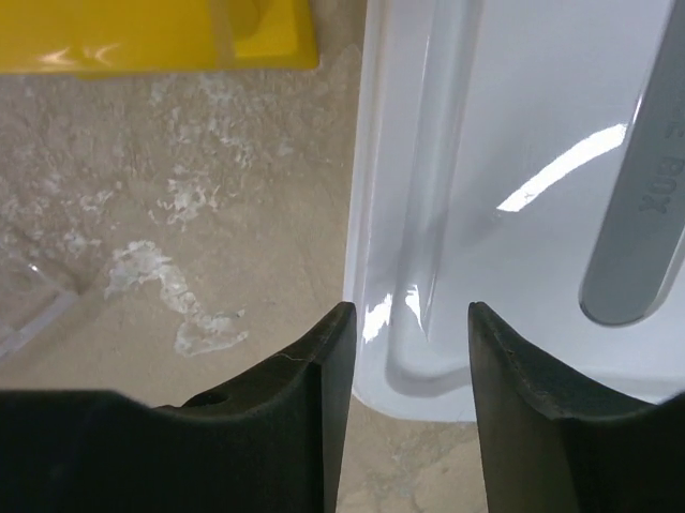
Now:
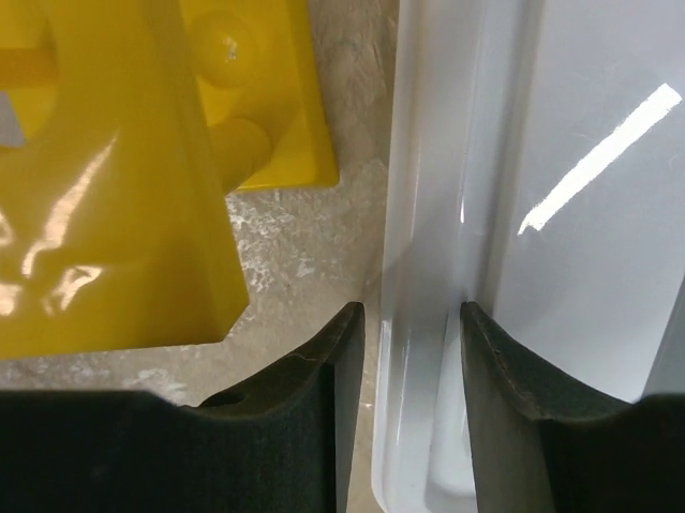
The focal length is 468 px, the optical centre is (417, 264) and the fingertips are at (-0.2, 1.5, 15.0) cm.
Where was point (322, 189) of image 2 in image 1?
[303, 70]
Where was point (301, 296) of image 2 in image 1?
[281, 174]
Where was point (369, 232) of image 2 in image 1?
[344, 116]
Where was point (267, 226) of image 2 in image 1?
[252, 104]
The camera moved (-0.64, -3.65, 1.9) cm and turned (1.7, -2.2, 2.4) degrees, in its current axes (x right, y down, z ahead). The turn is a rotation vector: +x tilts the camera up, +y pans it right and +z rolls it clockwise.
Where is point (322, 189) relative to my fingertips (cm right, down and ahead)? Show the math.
Match in image 1: (303, 70)
Lens distortion: small
With the camera's turn undone = (303, 70) rotated by (-1.7, 2.2, -2.4) degrees = (316, 92)
Disparity in y = 92 - 189 = -97 px
Pixels from centre = 92 - 264 = -172 px
Depth = (focal length * move down - pixels from centre * move ahead) / disparity = (468 * (-3.65) - (-172) * 1.9) / (-97) = (-1708.2 - (-326.8)) / (-97) = -1381.4 / (-97) = 14.2 cm
Right of the camera = (x - centre x) * depth / focal length = (322 - 417) * 14.2 / 468 = -2.9 cm
Down from the camera = (y - centre y) * depth / focal length = (189 - 264) * 14.2 / 468 = -2.3 cm
From the fingertips = (right, down, depth) - fingertips = (-2.9, -2.3, 14.2) - (-0.2, 1.5, 15.0) = (-2.7, -3.8, -0.8) cm
Between the fingers? no
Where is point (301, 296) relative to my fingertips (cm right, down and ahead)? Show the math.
Match in image 1: (281, 174)
Lens distortion: small
With the camera's turn undone = (281, 174) rotated by (-1.7, 2.2, -2.4) degrees = (298, 194)
Disparity in y = 194 - 296 = -102 px
Pixels from centre = 194 - 264 = -70 px
Depth = (focal length * move down - pixels from centre * move ahead) / disparity = (468 * (-3.65) - (-70) * 1.9) / (-102) = (-1708.2 - (-133)) / (-102) = -1575.2 / (-102) = 15.4 cm
Right of the camera = (x - centre x) * depth / focal length = (301 - 417) * 15.4 / 468 = -3.8 cm
Down from the camera = (y - centre y) * depth / focal length = (296 - 264) * 15.4 / 468 = 1.1 cm
From the fingertips = (right, down, depth) - fingertips = (-3.8, 1.1, 15.4) - (-0.2, 1.5, 15.0) = (-3.6, -0.4, 0.4) cm
Between the fingers? maybe
